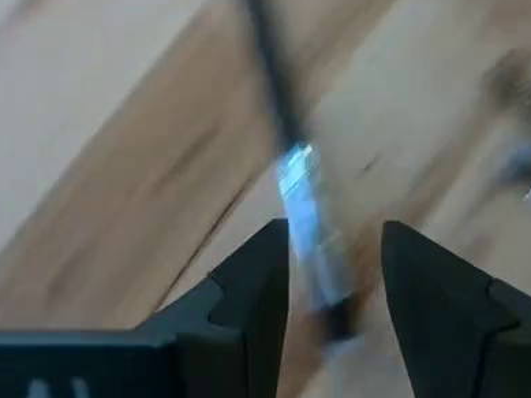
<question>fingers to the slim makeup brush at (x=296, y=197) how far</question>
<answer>The slim makeup brush at (x=296, y=197) is 1.9 cm away.</answer>
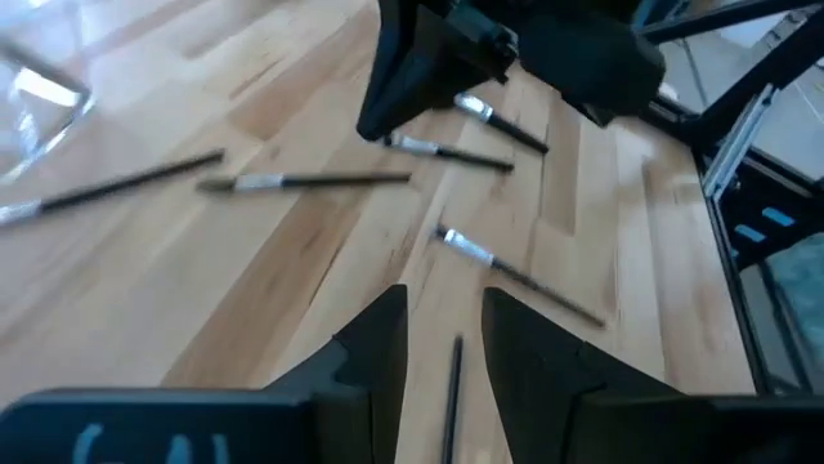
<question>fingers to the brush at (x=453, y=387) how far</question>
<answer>The brush at (x=453, y=387) is 16.0 cm away.</answer>
